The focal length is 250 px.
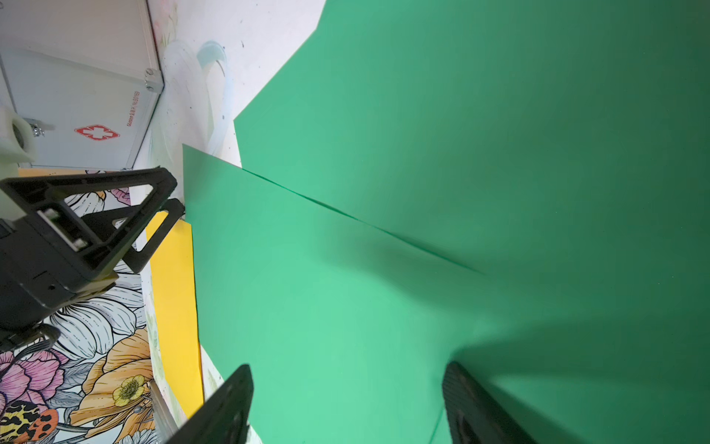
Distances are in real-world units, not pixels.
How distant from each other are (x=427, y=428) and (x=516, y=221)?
3.67 inches

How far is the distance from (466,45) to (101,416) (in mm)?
850

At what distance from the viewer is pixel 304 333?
0.536 feet

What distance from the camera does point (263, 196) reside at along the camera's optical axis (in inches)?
6.92

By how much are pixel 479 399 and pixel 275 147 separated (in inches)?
6.14

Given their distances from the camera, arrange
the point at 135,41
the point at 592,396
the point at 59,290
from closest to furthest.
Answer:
the point at 592,396 < the point at 59,290 < the point at 135,41

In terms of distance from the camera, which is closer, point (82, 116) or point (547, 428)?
point (547, 428)

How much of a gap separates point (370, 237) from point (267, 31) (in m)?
0.135

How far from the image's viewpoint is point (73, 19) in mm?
229

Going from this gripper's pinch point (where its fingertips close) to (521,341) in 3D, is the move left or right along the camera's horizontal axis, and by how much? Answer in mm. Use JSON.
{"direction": "right", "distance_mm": 58}

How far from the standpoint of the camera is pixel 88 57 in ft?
0.759

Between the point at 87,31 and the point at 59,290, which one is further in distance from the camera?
the point at 87,31

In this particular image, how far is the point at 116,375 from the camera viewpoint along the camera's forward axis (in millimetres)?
549

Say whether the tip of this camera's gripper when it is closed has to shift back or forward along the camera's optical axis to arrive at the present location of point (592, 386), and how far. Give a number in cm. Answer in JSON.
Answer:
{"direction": "back", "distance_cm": 2.2}

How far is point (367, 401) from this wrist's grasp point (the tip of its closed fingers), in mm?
53

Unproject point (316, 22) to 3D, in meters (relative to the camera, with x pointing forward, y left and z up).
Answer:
(0.125, 0.016, 0.098)

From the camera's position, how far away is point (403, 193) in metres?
0.105

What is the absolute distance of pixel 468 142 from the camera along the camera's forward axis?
0.087 meters

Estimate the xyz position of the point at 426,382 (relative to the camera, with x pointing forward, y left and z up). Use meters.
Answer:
(0.109, -0.034, -0.062)

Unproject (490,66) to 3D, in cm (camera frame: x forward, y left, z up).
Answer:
(8.0, -4.6, 5.0)

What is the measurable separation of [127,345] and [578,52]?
792mm

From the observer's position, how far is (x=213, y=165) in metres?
0.224

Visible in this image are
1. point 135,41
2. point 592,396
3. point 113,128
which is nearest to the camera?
point 592,396

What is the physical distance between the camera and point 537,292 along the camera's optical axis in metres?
0.079

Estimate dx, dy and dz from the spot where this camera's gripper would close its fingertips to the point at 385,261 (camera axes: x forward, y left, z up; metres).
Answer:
(0.021, -0.016, 0.038)

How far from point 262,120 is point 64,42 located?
0.222m

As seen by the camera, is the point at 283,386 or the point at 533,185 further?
the point at 283,386
